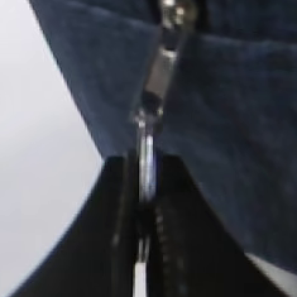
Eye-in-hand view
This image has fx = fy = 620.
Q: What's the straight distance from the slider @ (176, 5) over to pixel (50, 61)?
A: About 6.0 inches apart.
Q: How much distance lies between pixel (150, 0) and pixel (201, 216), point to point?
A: It comes to 1.4 inches.
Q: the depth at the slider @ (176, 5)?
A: 3.8 inches, roughly.
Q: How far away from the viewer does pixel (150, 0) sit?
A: Close to 4.0 inches.
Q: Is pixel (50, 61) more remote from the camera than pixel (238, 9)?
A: Yes
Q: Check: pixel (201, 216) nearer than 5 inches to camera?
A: Yes
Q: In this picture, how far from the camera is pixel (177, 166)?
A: 4.4 inches.
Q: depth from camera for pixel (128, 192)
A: Pixel (128, 192) sits about 4.0 inches away.
